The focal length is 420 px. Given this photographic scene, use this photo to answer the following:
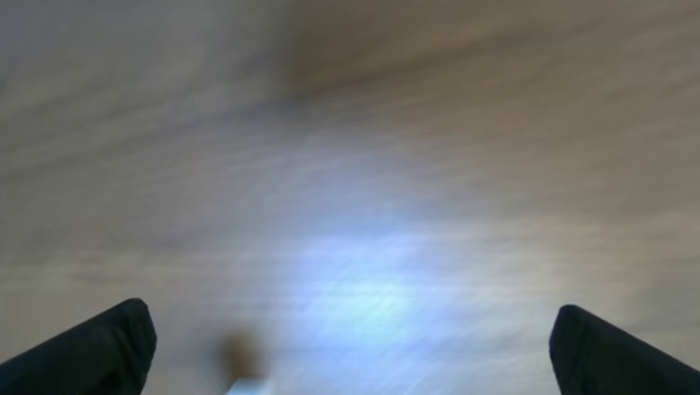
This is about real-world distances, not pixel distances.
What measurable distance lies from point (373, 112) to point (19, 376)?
0.757ft

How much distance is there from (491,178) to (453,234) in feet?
0.144

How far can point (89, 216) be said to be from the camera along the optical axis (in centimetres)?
28.8

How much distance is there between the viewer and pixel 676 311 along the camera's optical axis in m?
0.270

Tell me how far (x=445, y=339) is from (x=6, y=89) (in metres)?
0.345

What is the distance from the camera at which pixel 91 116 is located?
11.07 inches

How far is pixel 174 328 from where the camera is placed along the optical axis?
29.2 centimetres

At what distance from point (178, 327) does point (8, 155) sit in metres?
0.169

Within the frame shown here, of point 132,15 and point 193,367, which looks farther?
point 193,367

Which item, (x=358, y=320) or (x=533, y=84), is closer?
(x=533, y=84)

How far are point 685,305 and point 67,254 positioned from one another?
42.1 cm

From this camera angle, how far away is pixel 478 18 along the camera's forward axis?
0.853 feet

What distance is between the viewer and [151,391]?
11.72 inches

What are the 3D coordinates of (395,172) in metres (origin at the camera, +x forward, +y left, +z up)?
(0.272, -0.030, 0.017)

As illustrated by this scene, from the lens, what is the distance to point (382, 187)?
274mm

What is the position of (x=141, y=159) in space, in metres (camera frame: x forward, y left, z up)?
(0.282, 0.142, 0.026)

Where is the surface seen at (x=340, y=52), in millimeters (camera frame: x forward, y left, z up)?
(267, 6, 93)

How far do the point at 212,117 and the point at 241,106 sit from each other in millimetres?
21

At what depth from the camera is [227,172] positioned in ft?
0.916

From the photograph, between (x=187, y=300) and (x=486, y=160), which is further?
(x=187, y=300)

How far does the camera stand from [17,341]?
0.301 meters
